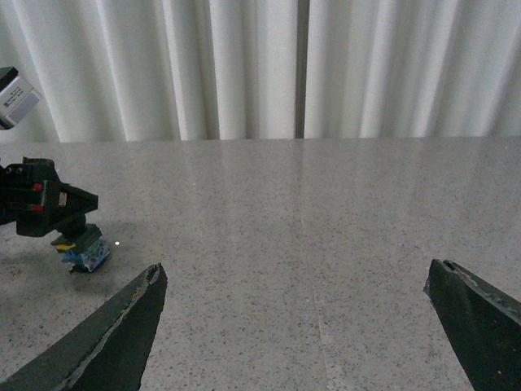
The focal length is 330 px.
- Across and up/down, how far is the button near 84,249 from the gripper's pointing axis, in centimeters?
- Left: 17.8 cm, down: 12.7 cm.
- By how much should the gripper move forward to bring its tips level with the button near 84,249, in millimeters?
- 166 mm.
